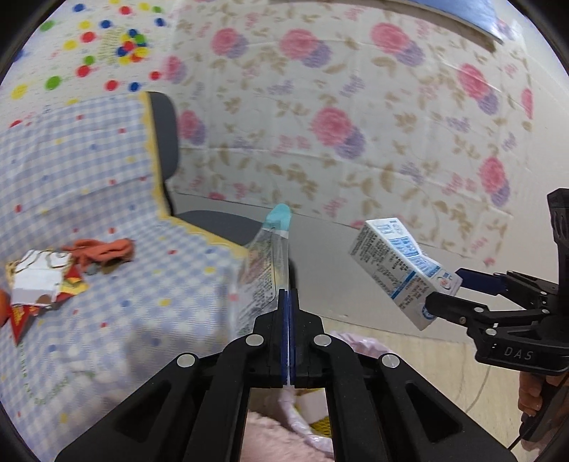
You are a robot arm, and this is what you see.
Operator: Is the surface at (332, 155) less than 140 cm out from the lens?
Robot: Yes.
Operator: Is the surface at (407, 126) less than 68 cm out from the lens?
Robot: Yes.
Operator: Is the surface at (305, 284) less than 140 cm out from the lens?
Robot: Yes.
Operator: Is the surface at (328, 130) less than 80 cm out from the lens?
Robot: Yes.
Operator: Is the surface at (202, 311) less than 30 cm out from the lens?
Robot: Yes.
